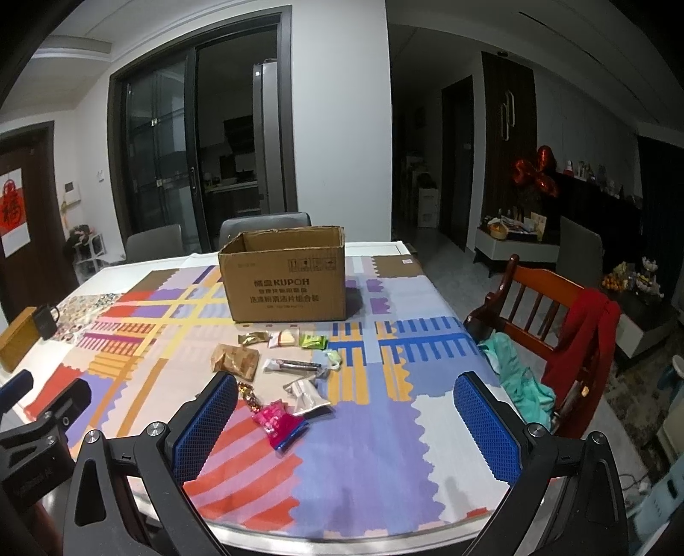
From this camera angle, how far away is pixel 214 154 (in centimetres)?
319.6

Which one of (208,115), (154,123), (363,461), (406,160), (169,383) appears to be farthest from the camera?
(406,160)

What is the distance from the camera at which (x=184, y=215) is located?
65.47 inches

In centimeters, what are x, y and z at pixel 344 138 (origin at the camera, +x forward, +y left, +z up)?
(136.7, 0.9, 92.1)

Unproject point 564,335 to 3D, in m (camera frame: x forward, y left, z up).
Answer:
(0.455, -0.514, -0.097)

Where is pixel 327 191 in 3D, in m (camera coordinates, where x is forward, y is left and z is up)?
(1.530, 0.112, 0.630)

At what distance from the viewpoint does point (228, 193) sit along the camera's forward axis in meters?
3.266

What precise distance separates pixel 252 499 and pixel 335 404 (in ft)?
0.566

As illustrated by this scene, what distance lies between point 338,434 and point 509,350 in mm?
471

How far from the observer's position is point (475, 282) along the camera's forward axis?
7.093 ft

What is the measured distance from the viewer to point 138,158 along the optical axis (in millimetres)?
1374

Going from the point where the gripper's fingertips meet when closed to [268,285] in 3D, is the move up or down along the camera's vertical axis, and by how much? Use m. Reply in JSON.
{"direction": "up", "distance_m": 0.054}

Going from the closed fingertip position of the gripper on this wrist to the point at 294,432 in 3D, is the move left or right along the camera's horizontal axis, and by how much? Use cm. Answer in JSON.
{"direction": "left", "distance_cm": 6.3}

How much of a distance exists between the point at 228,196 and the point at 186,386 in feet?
11.780

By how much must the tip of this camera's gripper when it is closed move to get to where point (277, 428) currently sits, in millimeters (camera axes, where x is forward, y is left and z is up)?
(146, 82, -122)

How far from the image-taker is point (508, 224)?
2070mm

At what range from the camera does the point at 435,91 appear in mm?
2745

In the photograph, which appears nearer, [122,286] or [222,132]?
[122,286]

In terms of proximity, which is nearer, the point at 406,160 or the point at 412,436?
the point at 412,436

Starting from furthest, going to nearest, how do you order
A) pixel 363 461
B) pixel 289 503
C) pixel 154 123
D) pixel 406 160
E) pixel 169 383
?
1. pixel 406 160
2. pixel 154 123
3. pixel 169 383
4. pixel 363 461
5. pixel 289 503

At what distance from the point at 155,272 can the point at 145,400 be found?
658 millimetres

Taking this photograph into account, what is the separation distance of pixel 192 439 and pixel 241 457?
0.259 m

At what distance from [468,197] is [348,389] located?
2906 millimetres

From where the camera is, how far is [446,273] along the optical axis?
232.5 cm

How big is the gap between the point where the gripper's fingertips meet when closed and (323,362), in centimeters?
29.3

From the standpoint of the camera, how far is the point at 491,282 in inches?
85.12

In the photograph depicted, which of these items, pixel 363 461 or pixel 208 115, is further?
pixel 208 115
